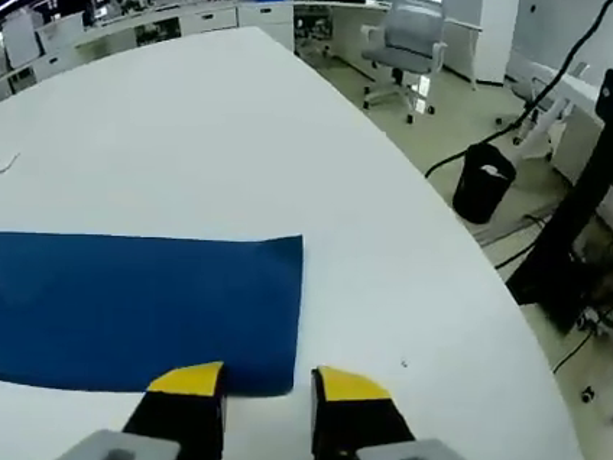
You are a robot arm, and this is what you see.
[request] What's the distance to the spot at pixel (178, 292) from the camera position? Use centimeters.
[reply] 15.3
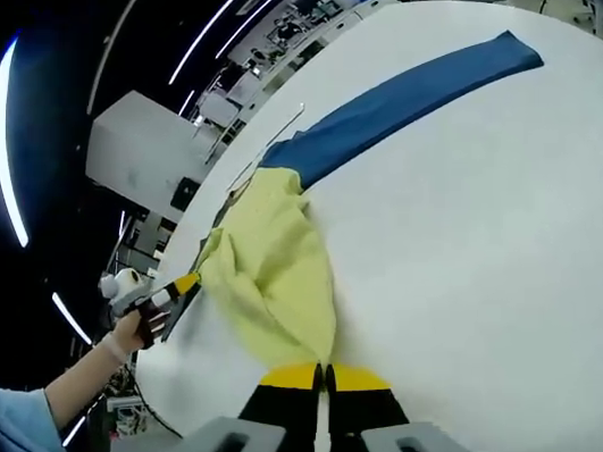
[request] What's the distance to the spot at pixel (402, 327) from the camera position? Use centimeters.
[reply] 10.5
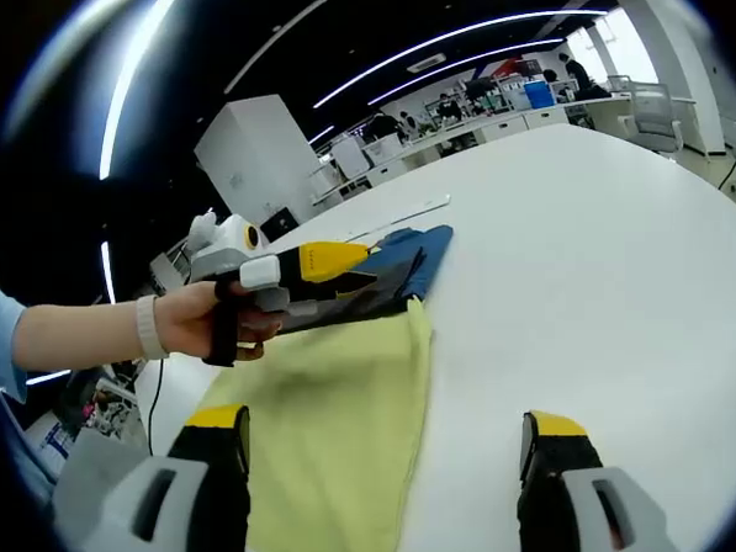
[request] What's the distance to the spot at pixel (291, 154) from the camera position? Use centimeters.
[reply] 291.6
